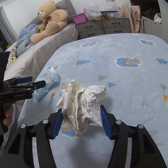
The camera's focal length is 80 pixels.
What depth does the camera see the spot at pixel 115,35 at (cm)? Around 35.8 cm.
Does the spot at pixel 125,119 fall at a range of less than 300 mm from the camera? yes
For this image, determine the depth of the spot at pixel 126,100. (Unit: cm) That's 14.3 cm.
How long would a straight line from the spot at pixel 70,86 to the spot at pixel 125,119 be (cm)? Around 11.3 cm, point to point.
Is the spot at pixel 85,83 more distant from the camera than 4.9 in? yes
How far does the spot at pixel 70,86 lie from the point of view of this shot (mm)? 113 mm, roughly.
